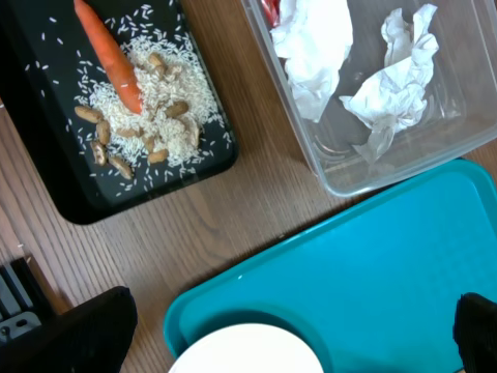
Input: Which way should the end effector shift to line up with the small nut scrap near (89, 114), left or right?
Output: Left, no doubt.
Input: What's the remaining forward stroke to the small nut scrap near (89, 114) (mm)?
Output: Approx. 269 mm.
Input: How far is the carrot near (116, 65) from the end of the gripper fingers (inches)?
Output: Distance is 12.7 in.
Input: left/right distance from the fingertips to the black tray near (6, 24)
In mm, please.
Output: 286 mm to the left or so.
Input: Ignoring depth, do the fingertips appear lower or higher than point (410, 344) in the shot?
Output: The fingertips are higher in the shot.
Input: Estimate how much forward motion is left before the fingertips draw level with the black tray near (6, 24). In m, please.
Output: 0.294 m more.
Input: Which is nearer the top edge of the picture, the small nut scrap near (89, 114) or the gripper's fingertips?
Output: The small nut scrap near (89, 114) is nearer the top of the picture than the gripper's fingertips.
